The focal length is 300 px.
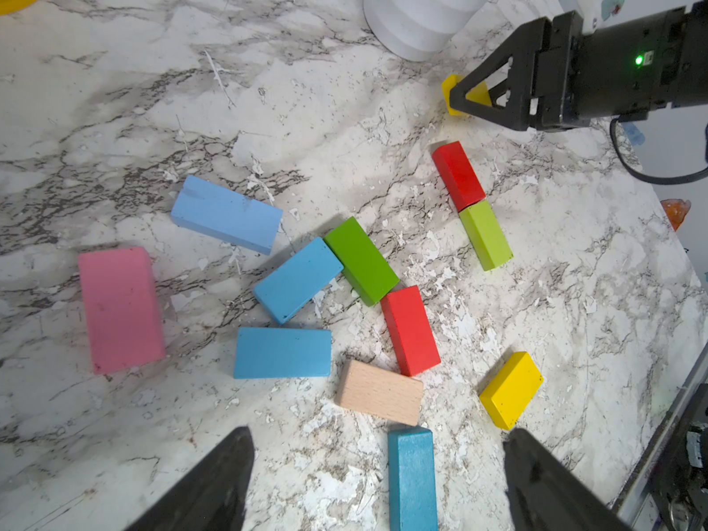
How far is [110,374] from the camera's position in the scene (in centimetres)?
17.2

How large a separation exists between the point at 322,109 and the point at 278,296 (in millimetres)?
162

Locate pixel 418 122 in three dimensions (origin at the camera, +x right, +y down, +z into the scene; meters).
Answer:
(0.067, -0.136, 0.301)

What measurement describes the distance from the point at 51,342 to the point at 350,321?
0.542 feet

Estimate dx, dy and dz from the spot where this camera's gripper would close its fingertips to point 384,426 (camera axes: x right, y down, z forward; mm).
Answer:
(16, 58, 120)

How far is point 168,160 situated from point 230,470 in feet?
0.64

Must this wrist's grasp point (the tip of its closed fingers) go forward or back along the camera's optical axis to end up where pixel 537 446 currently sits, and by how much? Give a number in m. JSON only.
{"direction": "back", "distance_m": 0.019}

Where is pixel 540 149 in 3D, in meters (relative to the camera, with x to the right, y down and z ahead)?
(0.241, -0.140, 0.366)

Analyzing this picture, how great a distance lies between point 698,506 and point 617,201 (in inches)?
13.79

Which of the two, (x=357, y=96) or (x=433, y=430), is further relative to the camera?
(x=357, y=96)

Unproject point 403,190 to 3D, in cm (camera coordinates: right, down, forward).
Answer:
(4.7, -6.4, 27.2)

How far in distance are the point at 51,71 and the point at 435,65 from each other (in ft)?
1.06

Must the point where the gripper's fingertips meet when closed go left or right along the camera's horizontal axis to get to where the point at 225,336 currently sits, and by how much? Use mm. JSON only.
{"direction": "left", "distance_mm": 88}

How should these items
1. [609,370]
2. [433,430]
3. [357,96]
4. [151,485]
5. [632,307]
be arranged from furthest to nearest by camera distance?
[632,307] > [609,370] > [357,96] > [433,430] > [151,485]

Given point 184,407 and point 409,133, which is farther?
point 409,133

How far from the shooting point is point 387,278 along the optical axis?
0.743ft

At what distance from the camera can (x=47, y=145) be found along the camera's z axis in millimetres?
190

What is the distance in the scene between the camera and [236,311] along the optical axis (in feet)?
0.66

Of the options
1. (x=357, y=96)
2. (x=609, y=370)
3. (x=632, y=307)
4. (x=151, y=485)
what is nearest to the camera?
(x=151, y=485)

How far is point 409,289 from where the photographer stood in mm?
231

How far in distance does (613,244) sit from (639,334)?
0.368ft

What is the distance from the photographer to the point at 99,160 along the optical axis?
19.7 centimetres

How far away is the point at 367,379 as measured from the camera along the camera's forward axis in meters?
0.20

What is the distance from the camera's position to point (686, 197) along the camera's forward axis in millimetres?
475

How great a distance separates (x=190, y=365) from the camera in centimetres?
18.5

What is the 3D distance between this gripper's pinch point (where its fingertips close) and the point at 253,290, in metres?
0.13

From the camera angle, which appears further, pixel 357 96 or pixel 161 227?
pixel 357 96
